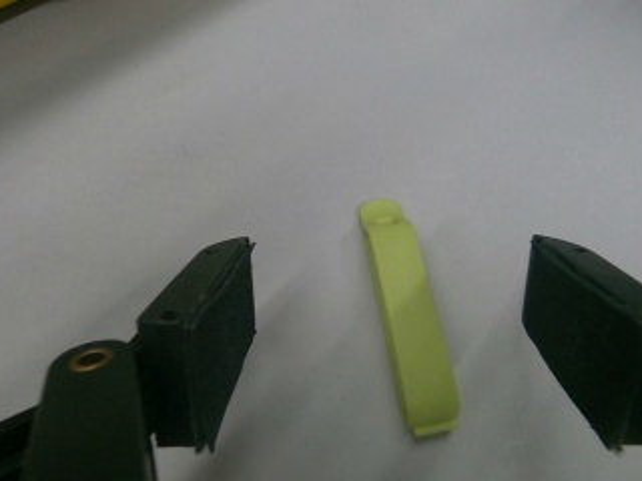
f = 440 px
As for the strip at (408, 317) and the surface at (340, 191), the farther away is the surface at (340, 191).
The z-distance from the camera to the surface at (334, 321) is twelve centimetres.
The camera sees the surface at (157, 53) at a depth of seventeen centimetres.
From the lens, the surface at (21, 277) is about twelve centimetres away.
